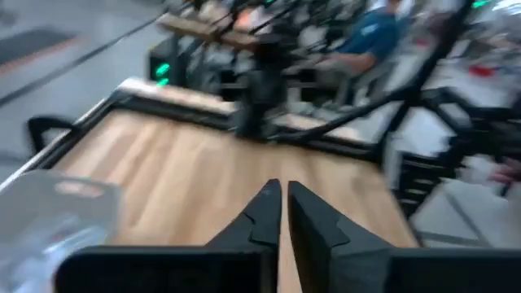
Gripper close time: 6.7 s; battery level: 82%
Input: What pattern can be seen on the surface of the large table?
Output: Lighter and darker stripes
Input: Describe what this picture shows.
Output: A blurry view past dark gripper fingers shows a large table with a black frame, a clear plastic container at the left, and a person in blue in the background.
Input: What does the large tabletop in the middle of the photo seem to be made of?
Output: Wood
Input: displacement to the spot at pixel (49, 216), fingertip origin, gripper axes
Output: left by 33.4 cm, then down by 17.5 cm, then forward by 23.9 cm
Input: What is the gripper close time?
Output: 6.7 s
